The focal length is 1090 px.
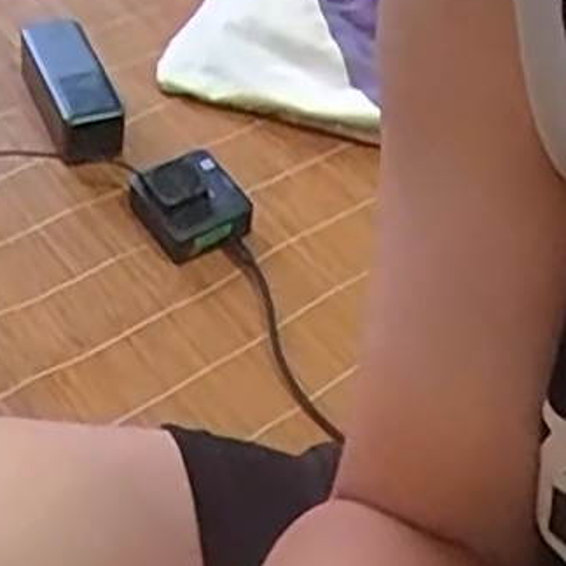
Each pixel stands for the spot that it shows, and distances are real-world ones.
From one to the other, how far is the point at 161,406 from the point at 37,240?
0.593 feet

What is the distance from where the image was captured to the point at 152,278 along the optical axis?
80.8 cm

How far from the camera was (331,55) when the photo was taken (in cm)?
95.6

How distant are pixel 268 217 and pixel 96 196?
13.7cm

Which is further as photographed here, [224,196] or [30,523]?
[224,196]

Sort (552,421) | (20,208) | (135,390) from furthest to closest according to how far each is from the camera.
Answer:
(20,208), (135,390), (552,421)

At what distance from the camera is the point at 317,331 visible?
813 millimetres

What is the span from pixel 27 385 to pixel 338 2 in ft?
1.538

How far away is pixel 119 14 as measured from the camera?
986 millimetres

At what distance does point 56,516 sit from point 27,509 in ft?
0.044

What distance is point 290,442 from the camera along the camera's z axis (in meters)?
0.759

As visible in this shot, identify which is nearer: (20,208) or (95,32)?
(20,208)

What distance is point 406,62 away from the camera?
0.317 meters

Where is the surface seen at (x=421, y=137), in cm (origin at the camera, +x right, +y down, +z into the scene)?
(4.2, -4.4, 32.8)

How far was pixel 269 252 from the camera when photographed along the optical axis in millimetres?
849

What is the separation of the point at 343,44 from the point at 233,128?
0.142 m

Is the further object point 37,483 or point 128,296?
point 128,296

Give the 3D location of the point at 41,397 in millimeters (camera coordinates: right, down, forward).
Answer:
(-165, 78, 752)

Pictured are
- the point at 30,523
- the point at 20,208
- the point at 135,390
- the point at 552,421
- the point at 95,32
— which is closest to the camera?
the point at 552,421

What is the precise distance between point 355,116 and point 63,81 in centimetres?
25.3

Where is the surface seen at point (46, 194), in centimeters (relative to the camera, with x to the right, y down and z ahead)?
(-18.5, -6.9, 85.1)

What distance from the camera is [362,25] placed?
1002 mm

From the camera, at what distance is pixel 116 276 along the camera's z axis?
2.620ft
